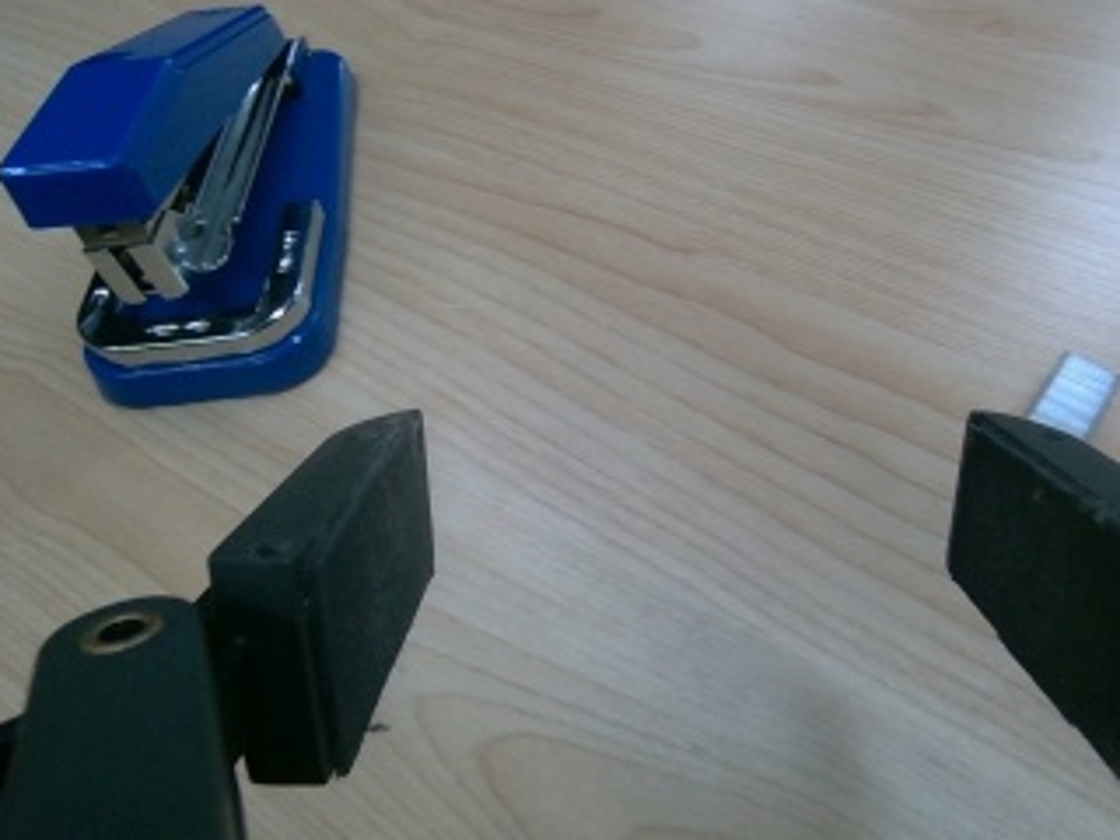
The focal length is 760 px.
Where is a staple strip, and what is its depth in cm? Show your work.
Location: (1076, 390)
Opposite edges: (1046, 383), (1103, 411)
Size in the image = √((1103 − 1046)² + (411 − 383)²) = 64 px
Real size ≈ 1.3 cm
Depth = focal length × real size / size in the image = 760 × 1.3 / 64 = 15.4 cm
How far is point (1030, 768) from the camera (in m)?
0.130
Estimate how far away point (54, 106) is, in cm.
15.1
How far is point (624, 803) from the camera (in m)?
0.130
